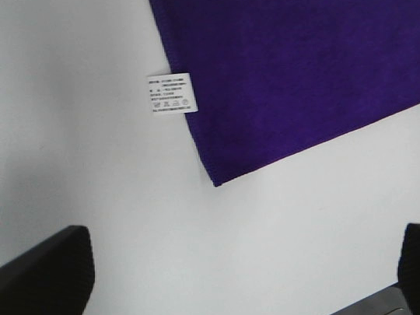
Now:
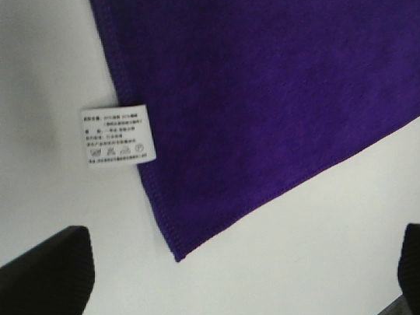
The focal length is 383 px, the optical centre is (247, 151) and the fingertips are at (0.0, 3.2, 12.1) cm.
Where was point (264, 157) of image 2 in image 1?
[284, 119]
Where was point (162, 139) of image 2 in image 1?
[202, 99]
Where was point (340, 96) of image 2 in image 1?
[352, 74]
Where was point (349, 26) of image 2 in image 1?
[355, 17]
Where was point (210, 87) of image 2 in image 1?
[237, 63]
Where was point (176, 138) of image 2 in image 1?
[212, 98]
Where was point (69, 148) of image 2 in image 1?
[140, 101]
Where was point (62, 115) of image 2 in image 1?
[135, 79]
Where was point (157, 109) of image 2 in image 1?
[197, 76]
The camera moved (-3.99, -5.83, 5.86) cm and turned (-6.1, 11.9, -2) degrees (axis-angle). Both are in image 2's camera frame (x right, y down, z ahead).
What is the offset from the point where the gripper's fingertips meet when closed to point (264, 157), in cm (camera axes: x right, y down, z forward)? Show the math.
Same point in image 1: (284, 119)
Lens distortion: small
With the camera's turn undone = (284, 119) rotated by (6.1, -11.9, 2) degrees = (206, 77)
Shift in y = 77 − 157 = -80 px
Pixels from centre = 77 − 151 = -74 px
Depth = (focal length × move down − pixels from centre × move ahead) / shift = (383 × (-5.83) − (-74) × 5.86) / (-80) = (-2232.89 − (-433.64)) / (-80) = -1799.25 / (-80) = 22.5 cm
Right of the camera = (x − centre x) × depth / focal length = (264 − 247) × 22.5 / 383 = 1.0 cm
Down from the camera = (y − centre y) × depth / focal length = (157 − 151) × 22.5 / 383 = 0.4 cm
From the fingertips = (right, down, depth) − fingertips = (1.0, 0.4, 22.5) − (0.0, 3.2, 12.1) = (1.0, -2.8, 10.4) cm
Between the fingers? no
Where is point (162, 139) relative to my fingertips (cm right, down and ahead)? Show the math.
Same point in image 1: (202, 99)
Lens distortion: small
With the camera's turn undone = (202, 99) rotated by (6.1, -11.9, 2) degrees = (119, 50)
Shift in y = 50 − 139 = -89 px
Pixels from centre = 50 − 151 = -101 px
Depth = (focal length × move down − pixels from centre × move ahead) / shift = (383 × (-5.83) − (-101) × 5.86) / (-89) = (-2232.89 − (-591.86)) / (-89) = -1641.03 / (-89) = 18.4 cm
Right of the camera = (x − centre x) × depth / focal length = (162 − 247) × 18.4 / 383 = -4.1 cm
Down from the camera = (y − centre y) × depth / focal length = (139 − 151) × 18.4 / 383 = -0.6 cm
From the fingertips = (right, down, depth) − fingertips = (-4.1, -0.6, 18.4) − (0.0, 3.2, 12.1) = (-4.1, -3.8, 6.3) cm
Between the fingers? no
